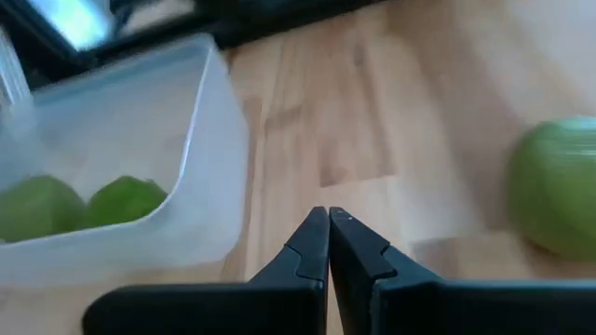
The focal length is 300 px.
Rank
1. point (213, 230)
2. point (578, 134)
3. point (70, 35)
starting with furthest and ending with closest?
1. point (70, 35)
2. point (213, 230)
3. point (578, 134)

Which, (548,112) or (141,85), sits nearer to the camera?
(548,112)

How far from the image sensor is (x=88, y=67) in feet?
1.054

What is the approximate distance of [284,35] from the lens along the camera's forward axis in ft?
0.927

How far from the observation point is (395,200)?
159 millimetres

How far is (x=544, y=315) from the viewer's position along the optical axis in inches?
1.40

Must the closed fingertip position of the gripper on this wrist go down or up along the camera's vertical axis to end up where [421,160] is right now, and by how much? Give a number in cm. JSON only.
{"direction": "up", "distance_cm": 2.3}

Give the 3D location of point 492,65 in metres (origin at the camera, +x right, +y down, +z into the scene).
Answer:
(0.119, -0.065, 0.189)

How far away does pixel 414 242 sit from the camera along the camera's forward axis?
5.68 inches

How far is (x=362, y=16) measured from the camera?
0.858ft

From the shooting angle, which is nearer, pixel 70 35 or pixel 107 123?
pixel 107 123

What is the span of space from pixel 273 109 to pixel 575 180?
178mm

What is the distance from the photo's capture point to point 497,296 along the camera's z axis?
3.4 centimetres

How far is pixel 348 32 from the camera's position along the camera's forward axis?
25.5cm

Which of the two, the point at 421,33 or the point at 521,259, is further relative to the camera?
the point at 421,33

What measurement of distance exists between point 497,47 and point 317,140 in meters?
0.133

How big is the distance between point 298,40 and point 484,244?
219 mm

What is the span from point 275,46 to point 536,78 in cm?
20.1

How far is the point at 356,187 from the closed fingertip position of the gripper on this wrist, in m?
0.064

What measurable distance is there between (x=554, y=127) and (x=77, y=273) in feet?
0.796

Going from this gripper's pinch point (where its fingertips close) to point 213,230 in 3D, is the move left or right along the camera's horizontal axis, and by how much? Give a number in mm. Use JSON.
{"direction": "left", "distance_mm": 55}

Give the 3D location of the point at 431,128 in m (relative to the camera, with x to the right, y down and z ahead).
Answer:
(0.075, -0.023, 0.177)

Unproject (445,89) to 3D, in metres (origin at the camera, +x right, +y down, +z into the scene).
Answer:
(0.090, -0.049, 0.190)

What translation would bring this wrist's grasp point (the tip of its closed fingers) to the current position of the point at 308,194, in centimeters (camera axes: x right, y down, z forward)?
(-0.8, -0.3, 6.8)

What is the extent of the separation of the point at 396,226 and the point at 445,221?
0.92 inches

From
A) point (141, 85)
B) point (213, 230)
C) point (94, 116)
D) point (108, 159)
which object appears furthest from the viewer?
point (108, 159)

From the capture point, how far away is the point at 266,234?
171 mm
